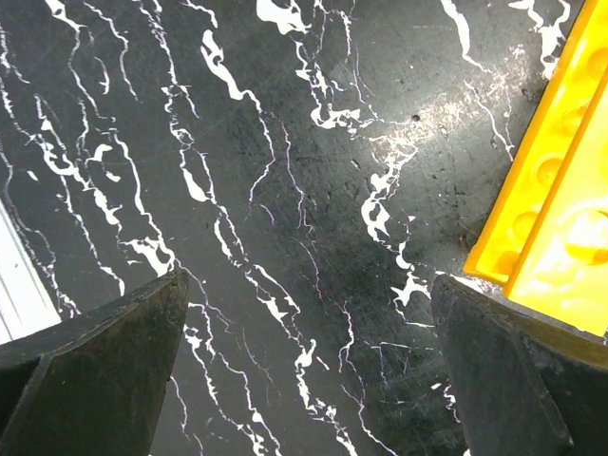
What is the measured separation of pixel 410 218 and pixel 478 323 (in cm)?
15.5

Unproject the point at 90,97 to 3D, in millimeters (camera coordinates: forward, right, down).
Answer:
(301, -154, -95)

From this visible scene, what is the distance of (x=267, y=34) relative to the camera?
0.885 feet

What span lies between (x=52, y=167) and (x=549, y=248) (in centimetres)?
32.8

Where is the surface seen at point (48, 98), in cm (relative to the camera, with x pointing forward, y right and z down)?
(30.8, -18.9, -9.6)

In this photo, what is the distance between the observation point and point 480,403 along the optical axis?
0.105m

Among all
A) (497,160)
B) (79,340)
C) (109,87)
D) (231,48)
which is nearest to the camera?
(79,340)

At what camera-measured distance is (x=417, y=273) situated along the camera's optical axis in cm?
25.7

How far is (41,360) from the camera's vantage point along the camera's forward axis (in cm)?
7.2

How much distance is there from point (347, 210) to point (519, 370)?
18.6 cm

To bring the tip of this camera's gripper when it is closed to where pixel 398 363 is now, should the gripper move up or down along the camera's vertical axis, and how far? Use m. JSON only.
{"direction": "down", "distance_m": 0.068}

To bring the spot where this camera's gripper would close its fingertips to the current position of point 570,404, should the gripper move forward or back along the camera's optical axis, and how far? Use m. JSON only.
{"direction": "back", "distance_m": 0.081}

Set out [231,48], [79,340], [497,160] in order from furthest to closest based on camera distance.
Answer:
1. [231,48]
2. [497,160]
3. [79,340]

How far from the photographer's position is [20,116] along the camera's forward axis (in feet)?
1.031

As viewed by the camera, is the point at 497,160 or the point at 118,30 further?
the point at 118,30

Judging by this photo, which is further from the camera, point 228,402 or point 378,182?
point 228,402

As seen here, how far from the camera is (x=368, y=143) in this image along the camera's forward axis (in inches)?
10.22

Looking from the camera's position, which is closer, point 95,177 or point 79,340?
point 79,340

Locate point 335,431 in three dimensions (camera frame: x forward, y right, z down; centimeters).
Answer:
(27.5, 2.2, 13.8)

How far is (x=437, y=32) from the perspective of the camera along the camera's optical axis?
9.72 inches

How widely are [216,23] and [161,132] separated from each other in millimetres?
83

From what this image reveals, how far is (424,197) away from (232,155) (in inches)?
5.09

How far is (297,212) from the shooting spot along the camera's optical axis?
0.272 m

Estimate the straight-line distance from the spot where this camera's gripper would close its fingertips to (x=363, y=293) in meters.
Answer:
0.124

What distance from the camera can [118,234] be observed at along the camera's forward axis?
0.990ft

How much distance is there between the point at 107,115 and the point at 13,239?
5.06 inches

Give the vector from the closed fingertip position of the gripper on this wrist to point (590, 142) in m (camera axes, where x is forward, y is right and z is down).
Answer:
(0.003, 0.108, -0.052)
